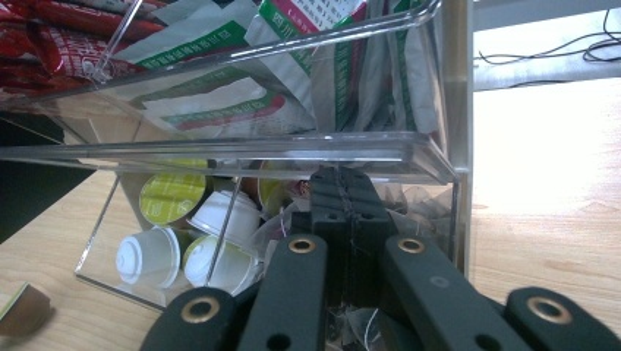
Q1. Which one is less deep in the scene, the surface at (533, 249) or the surface at (309, 73)?
A1. surface at (309, 73)

Q2. At what distance from the camera does the surface at (173, 123) appear? [millimetres]
A2. 140

Q3. Is it more than 100 millimeters from the camera to the surface at (120, 275)? Return a boolean.
A3. True

